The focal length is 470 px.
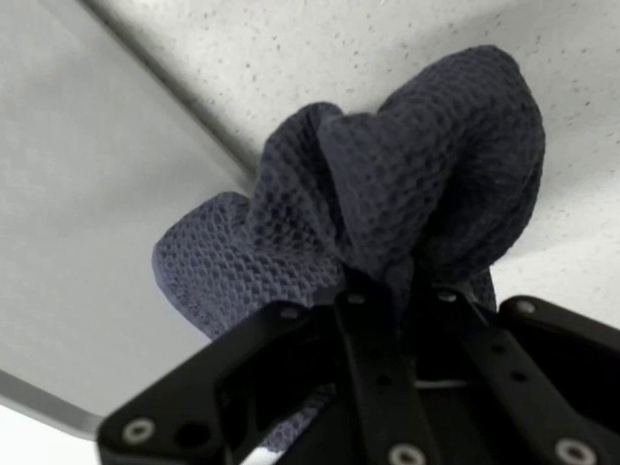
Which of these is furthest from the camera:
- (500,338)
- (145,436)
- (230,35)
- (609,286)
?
(609,286)

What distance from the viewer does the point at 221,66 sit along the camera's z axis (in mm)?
240

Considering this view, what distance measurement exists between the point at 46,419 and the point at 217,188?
0.898 ft

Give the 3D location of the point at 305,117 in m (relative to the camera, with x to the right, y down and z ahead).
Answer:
(-0.001, -0.035, 0.145)

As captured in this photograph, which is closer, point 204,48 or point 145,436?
point 145,436

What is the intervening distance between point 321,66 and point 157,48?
0.08m

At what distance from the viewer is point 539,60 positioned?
25.2cm

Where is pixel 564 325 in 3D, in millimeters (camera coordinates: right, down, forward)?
(61, 22, 117)

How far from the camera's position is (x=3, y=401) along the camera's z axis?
37.8 centimetres

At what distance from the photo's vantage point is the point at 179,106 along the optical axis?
0.815ft

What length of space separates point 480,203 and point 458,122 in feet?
0.10

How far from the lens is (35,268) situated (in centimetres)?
31.2

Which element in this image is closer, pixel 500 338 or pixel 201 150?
pixel 500 338

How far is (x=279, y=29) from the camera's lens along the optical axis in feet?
0.76

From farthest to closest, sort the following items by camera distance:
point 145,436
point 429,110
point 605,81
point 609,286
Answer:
1. point 609,286
2. point 605,81
3. point 429,110
4. point 145,436

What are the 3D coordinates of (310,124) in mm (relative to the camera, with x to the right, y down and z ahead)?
(0, -33, 143)

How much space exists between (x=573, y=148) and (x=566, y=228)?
0.06 m

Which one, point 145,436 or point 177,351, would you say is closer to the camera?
point 145,436

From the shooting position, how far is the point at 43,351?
0.37m

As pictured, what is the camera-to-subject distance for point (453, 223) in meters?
0.15

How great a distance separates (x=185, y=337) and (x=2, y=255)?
140 millimetres

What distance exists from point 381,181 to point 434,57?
0.503 ft

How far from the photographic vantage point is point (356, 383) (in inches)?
3.56
